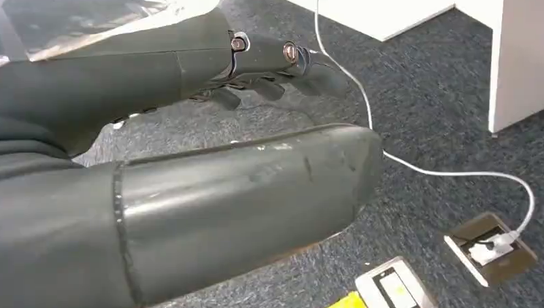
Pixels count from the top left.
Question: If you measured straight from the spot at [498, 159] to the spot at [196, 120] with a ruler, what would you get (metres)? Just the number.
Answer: 0.864

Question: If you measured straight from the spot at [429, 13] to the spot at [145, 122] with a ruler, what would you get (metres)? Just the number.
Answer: 1.067

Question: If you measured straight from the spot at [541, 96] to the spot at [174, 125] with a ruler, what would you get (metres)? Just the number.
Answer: 1.015

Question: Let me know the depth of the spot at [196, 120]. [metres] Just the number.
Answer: 1.001

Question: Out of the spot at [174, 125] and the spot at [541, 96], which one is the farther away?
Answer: spot at [174, 125]

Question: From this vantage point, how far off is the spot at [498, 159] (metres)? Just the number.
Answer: 0.676

